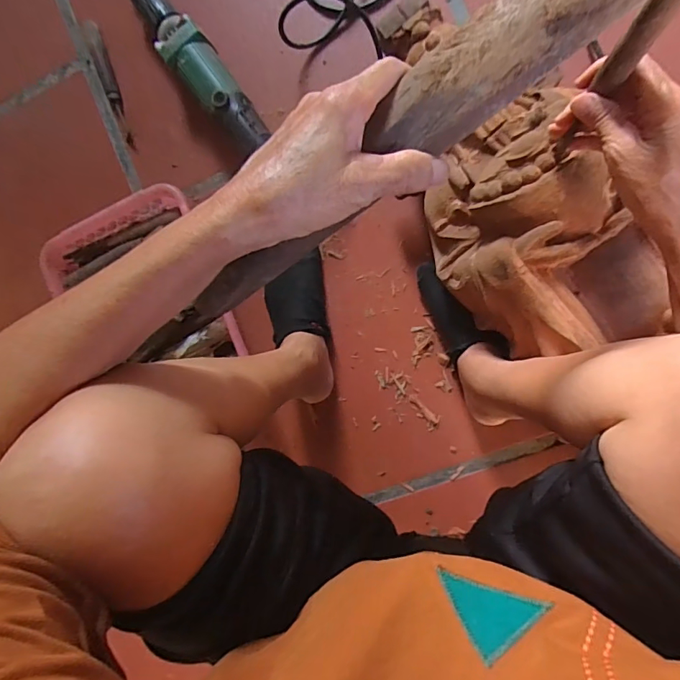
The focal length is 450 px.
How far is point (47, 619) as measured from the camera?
0.628ft

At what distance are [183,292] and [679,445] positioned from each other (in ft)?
0.867

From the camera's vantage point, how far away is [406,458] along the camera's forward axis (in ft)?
2.108

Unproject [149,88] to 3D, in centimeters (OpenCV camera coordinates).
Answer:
(-28.5, -37.6, 67.9)

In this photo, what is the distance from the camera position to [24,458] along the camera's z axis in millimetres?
218

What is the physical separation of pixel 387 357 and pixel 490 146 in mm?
295

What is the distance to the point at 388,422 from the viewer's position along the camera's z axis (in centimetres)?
64.5

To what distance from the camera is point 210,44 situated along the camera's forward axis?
2.053 ft

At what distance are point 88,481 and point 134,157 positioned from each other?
62.5 cm

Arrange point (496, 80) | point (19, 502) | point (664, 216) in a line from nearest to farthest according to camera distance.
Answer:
point (19, 502)
point (496, 80)
point (664, 216)

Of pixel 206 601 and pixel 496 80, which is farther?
pixel 206 601

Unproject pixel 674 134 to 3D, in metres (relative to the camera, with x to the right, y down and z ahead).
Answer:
(0.235, -0.144, 0.318)

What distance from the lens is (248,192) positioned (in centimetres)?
23.3

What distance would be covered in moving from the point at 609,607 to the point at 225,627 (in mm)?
235

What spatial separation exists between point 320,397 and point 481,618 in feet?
1.248

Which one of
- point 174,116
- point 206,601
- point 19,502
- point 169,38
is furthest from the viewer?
point 174,116

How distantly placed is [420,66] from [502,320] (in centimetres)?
31.6

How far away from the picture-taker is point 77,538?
0.210 meters

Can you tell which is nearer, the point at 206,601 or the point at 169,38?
the point at 206,601

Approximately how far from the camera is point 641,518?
23.1cm

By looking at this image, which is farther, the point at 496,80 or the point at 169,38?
the point at 169,38

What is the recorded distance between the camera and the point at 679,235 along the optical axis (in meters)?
0.331

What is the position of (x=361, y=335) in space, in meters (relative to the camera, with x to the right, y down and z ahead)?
(0.031, -0.007, 0.648)
